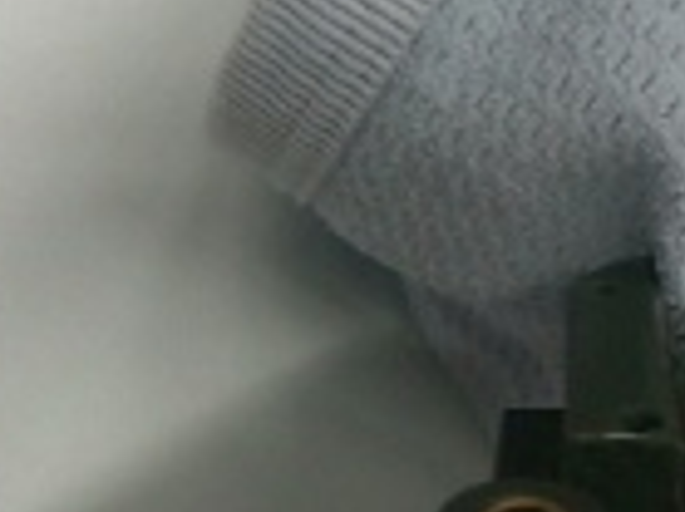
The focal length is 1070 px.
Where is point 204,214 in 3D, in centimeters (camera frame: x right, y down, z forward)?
(-1.7, -0.5, 14.8)

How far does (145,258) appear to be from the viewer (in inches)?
5.64

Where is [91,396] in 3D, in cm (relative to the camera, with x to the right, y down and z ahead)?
(-2.8, 1.7, 13.3)

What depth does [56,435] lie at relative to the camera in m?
0.131

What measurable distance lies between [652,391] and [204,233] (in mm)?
77

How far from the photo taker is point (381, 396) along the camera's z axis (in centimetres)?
13.8

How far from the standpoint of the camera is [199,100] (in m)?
0.156

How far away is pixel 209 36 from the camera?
162 mm

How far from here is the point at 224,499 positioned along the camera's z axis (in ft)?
0.426

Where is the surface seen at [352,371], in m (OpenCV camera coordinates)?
(0.002, 0.015, 0.140)

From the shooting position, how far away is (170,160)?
0.151m

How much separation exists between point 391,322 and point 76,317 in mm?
38

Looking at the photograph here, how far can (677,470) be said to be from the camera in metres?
0.077

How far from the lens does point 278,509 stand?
13.0 centimetres
